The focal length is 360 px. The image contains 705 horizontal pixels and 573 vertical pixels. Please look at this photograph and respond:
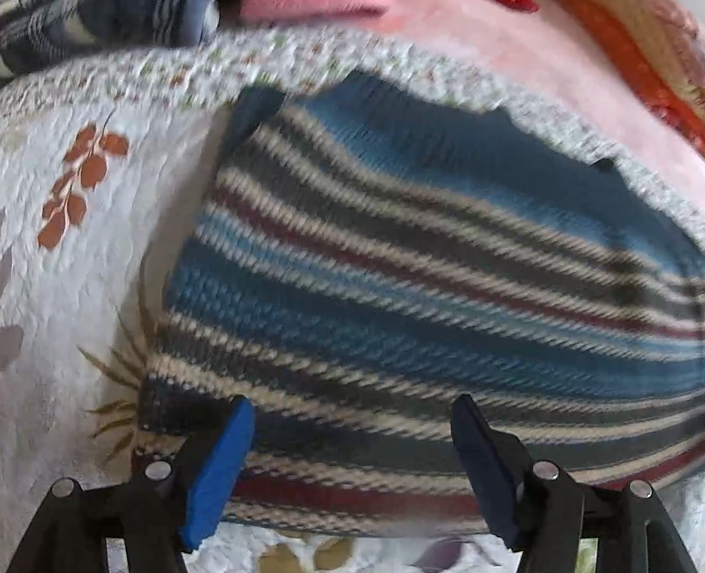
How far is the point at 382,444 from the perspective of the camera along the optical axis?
0.454 feet

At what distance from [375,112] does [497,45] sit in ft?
1.006

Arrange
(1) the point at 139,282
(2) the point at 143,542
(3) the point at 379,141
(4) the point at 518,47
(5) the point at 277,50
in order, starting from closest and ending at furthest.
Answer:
1. (2) the point at 143,542
2. (1) the point at 139,282
3. (3) the point at 379,141
4. (5) the point at 277,50
5. (4) the point at 518,47

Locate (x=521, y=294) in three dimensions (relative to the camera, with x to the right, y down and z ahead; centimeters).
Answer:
(9.0, 0.3, 17.4)

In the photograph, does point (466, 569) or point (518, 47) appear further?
point (518, 47)

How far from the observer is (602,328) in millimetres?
178

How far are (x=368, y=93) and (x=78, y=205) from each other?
7.67 inches

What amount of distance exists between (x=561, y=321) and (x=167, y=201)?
233 millimetres

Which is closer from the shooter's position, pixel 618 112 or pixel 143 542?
pixel 143 542

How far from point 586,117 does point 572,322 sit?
0.326 metres

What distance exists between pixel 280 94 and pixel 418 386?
18.7 cm

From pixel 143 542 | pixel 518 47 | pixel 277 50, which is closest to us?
pixel 143 542

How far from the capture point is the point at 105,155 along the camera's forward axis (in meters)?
0.181

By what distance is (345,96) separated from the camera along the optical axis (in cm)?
19.4

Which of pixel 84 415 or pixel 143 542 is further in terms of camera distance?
pixel 84 415

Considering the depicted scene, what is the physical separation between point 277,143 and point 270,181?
0.020m

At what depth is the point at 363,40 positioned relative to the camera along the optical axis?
27.5 cm

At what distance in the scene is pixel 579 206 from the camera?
0.689ft

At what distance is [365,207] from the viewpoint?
17.6 centimetres

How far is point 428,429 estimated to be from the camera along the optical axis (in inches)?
5.66

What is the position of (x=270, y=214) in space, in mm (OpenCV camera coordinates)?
(-37, -33, 158)

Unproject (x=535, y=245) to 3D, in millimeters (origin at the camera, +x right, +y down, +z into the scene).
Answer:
(107, -26, 188)

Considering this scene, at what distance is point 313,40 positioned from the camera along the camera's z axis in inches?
10.26
